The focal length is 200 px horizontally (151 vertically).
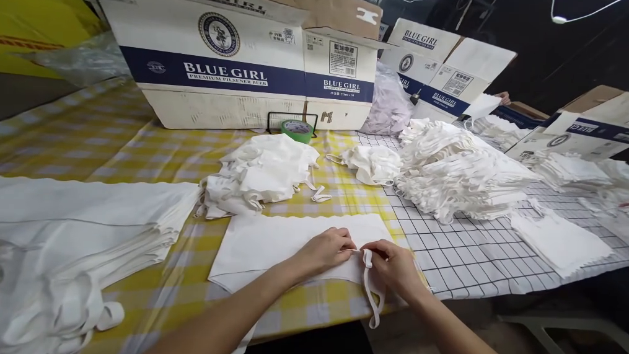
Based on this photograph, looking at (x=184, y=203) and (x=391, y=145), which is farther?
(x=391, y=145)

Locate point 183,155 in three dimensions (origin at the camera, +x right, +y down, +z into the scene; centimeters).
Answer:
(-29.4, -6.7, 52.7)

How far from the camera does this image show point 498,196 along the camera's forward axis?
15.04 inches

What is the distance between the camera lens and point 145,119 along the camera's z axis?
60.1 centimetres

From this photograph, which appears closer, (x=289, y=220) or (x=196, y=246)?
(x=196, y=246)

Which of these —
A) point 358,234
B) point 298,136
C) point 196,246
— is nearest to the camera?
point 196,246

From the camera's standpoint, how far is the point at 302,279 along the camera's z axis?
275 millimetres

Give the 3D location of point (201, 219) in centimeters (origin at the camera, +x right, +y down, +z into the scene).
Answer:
(-19.1, 10.0, 38.6)

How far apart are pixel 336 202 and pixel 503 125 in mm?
1465

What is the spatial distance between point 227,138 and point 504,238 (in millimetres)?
849

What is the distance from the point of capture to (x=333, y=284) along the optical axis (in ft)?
1.036

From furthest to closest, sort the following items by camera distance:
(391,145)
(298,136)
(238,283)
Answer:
(391,145)
(298,136)
(238,283)

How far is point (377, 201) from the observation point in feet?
1.578

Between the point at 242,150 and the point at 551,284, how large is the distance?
838mm

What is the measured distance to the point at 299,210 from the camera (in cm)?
43.0

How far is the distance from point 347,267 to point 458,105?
3.345ft

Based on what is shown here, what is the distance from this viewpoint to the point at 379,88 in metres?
0.685

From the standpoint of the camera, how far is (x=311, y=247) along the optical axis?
30.3 cm

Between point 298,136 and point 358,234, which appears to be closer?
point 358,234

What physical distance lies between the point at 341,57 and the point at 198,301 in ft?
2.576

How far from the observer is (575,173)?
0.652 metres

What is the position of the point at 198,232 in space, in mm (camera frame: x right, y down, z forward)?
(-188, 124, 369)

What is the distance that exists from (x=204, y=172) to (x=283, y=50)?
0.451 metres
